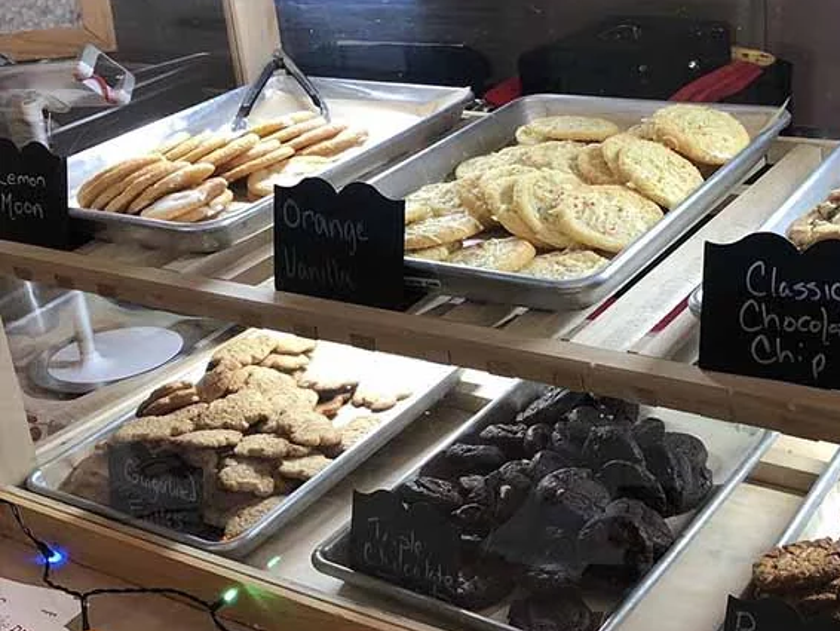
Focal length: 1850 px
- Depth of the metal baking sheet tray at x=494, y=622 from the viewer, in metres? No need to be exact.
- 1.51 metres
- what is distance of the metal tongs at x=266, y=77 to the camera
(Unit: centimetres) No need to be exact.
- 183 centimetres
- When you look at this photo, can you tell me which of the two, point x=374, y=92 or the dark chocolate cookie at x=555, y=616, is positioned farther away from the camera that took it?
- point x=374, y=92
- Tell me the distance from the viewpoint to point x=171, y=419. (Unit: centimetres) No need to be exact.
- 181 centimetres
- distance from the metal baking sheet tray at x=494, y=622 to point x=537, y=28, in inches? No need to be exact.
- 21 inches
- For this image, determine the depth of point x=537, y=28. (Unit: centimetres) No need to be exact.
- 167 centimetres
